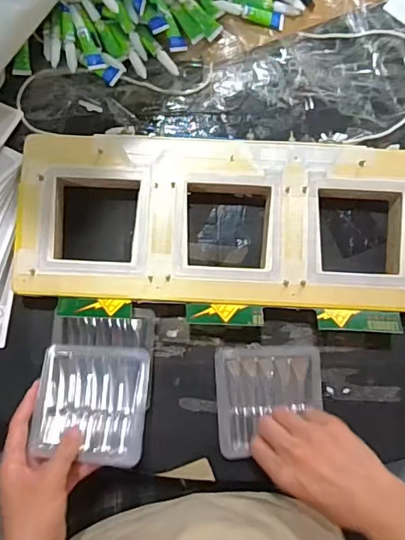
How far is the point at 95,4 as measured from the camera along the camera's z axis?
0.538 m

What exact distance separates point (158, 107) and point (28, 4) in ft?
0.550

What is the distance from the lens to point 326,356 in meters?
0.534

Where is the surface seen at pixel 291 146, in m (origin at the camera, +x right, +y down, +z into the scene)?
(0.093, -0.131, 0.518)

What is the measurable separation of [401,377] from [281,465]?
181 mm

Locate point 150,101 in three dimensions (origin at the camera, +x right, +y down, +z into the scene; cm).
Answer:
(-6.0, -19.3, 55.2)

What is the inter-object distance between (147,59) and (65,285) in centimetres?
26.9

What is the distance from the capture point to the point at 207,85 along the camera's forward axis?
55.5 centimetres

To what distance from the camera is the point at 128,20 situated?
53.8 cm

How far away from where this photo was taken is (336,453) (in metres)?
0.424

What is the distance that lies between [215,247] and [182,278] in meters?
0.066

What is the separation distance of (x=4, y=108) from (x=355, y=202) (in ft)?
1.321

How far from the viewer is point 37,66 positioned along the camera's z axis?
54.1cm

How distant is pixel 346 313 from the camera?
19.67 inches

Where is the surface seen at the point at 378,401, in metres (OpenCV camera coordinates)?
(0.181, 0.134, 0.526)

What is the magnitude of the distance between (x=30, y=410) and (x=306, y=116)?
424 mm

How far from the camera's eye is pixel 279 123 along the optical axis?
559mm

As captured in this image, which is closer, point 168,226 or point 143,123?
point 168,226

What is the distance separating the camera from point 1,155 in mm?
524
